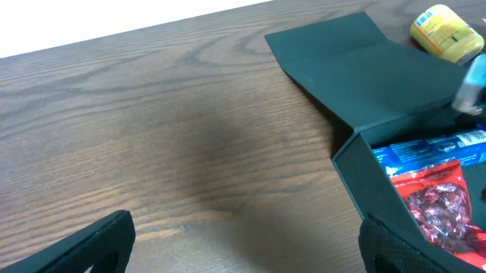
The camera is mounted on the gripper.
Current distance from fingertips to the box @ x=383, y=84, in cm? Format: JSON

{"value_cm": 29.7}

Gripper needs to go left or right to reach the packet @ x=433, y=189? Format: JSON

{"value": "right"}

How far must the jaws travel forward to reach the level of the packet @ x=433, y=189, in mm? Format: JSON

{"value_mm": 150}

